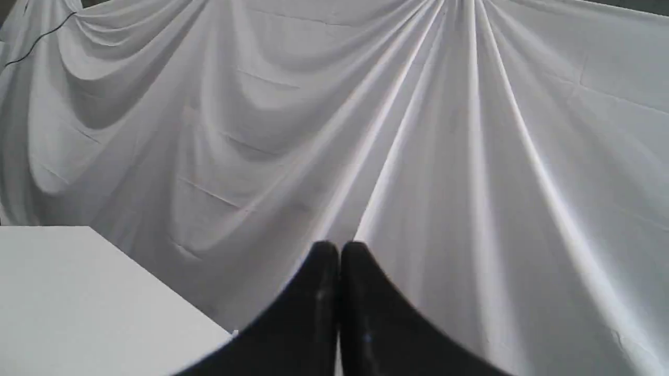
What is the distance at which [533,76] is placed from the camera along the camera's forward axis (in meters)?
1.229

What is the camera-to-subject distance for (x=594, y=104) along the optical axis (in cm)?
115.9

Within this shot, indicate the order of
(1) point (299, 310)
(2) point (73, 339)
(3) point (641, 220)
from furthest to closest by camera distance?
1. (3) point (641, 220)
2. (2) point (73, 339)
3. (1) point (299, 310)

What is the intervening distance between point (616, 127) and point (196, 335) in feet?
3.436

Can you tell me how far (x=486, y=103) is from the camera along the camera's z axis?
1.255m

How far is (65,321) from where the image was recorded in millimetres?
738

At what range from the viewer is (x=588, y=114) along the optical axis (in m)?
1.160

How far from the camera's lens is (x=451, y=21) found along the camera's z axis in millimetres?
1328

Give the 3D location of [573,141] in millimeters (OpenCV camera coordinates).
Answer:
(587, -87, 1166)

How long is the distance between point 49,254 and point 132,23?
1.246 metres

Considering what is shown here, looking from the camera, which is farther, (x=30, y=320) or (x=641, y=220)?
(x=641, y=220)

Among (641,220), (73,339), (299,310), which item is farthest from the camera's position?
(641,220)

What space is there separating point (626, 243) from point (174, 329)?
996 mm

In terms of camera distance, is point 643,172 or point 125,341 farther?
point 643,172

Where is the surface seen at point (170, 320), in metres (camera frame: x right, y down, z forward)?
(-0.305, 0.264, 0.865)

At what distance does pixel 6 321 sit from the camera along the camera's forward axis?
2.233 ft

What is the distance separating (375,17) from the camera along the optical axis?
142.0cm

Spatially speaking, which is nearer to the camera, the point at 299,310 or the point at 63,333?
the point at 299,310

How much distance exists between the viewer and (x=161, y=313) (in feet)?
2.864

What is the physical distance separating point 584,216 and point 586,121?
0.769 feet

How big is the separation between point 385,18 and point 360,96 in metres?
0.246

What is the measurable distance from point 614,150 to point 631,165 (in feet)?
0.159

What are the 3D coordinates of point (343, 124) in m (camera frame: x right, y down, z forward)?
(0.020, -0.160, 1.419)
